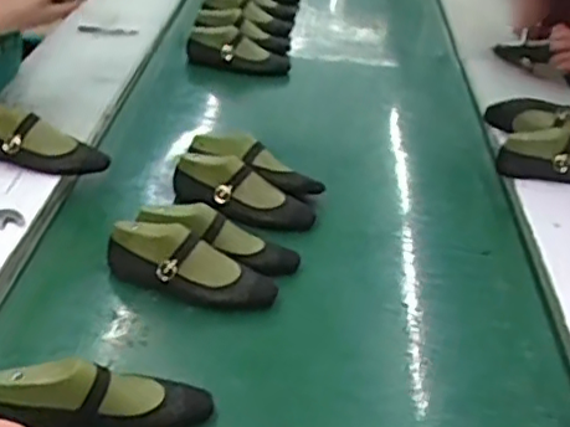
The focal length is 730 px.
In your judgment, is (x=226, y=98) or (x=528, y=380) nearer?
(x=528, y=380)

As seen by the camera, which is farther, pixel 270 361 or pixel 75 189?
pixel 75 189

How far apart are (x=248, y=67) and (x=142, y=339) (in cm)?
102.7

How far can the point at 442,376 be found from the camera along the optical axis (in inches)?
39.01

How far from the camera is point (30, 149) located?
1309mm

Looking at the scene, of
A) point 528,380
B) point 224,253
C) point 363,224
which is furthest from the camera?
point 363,224

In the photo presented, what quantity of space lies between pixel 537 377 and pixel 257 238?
48.2 centimetres

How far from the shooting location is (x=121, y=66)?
1.711 meters

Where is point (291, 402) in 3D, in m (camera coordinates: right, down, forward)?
(0.008, 0.255, 0.976)

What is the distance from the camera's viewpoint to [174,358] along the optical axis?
997 millimetres

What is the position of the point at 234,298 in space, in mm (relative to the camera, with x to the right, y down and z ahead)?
(-77, 129, 1103)

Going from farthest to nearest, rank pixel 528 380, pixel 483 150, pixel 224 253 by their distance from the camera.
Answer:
1. pixel 483 150
2. pixel 224 253
3. pixel 528 380

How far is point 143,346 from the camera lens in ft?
3.358

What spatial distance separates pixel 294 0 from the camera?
2.302m

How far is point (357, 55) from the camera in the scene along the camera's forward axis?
1917 millimetres

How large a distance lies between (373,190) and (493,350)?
19.45 inches

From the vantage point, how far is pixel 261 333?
3.519 ft

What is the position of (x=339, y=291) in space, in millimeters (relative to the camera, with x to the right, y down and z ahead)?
(88, 125, 1169)

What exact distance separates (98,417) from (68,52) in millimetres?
1047

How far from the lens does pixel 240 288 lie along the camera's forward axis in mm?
1109

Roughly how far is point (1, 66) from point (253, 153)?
0.619 m

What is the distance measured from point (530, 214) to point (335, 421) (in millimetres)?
572
